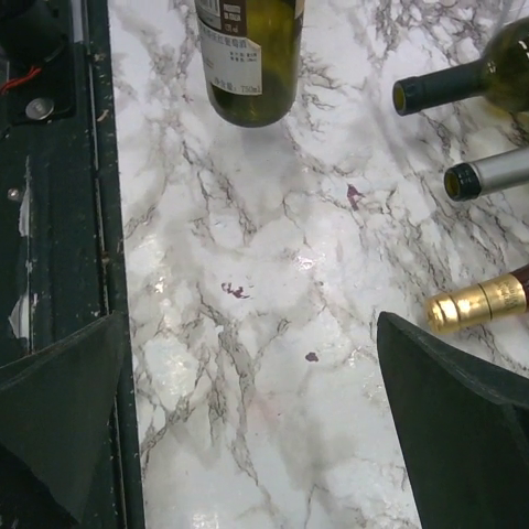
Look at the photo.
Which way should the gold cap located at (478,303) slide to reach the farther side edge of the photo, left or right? left
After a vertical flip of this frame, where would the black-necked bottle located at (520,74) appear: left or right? right
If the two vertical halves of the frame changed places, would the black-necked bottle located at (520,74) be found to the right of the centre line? no
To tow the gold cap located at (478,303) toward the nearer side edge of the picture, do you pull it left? no
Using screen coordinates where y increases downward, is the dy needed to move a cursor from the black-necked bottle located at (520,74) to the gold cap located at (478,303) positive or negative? positive
